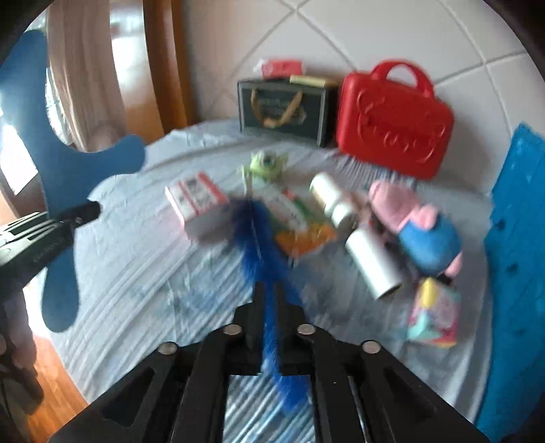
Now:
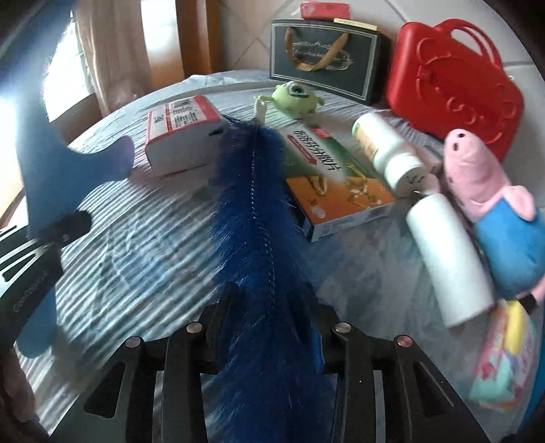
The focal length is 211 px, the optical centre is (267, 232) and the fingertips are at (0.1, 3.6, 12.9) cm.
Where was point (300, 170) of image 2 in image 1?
[281, 229]
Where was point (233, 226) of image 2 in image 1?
[251, 267]
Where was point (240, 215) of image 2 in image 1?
[254, 261]
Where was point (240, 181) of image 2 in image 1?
[248, 240]
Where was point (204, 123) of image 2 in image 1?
[217, 205]
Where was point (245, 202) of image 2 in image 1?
[255, 254]
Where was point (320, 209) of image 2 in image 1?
[296, 250]
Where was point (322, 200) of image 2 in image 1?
[295, 245]
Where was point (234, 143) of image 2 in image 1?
[238, 215]
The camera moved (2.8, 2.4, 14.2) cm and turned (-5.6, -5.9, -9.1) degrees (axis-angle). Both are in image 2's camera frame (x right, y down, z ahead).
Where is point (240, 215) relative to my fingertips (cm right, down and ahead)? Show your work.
In image 1: (254, 261)
Lens distortion: small
Corrected for the turn = (254, 261) rotated by (5.6, 5.9, 9.1) degrees = (273, 240)
Shift in x = 273 - 240 = 33 px
Pixels from centre = 273 - 267 = 6 px
Depth = (focal length * move right - pixels from centre * move ahead) / shift = (211 * 2.8 - 6 * 14.2) / 33 = (590.8 - 85.2) / 33 = 505.6 / 33 = 15.3 cm
Right of the camera = (x - centre x) * depth / focal length = (240 - 267) * 15.3 / 211 = -2.0 cm
Down from the camera = (y - centre y) * depth / focal length = (215 - 232) * 15.3 / 211 = -1.2 cm
From the fingertips = (right, down, depth) - fingertips = (-2.0, -1.2, 15.3) - (0.1, 3.6, 12.9) = (-2.1, -4.8, 2.4) cm
Would closing now pinch that exact spot? no
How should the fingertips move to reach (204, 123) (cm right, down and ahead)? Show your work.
In image 1: (217, 205)
Lens distortion: too large to triangulate
Depth ~ 17.8 cm
Right of the camera ~ -6.2 cm
Down from the camera ~ -10.6 cm
From the fingertips = (right, down, depth) - fingertips = (-6.2, -10.6, 17.8) - (0.1, 3.6, 12.9) = (-6.3, -14.2, 4.9) cm
Would closing now pinch that exact spot? no
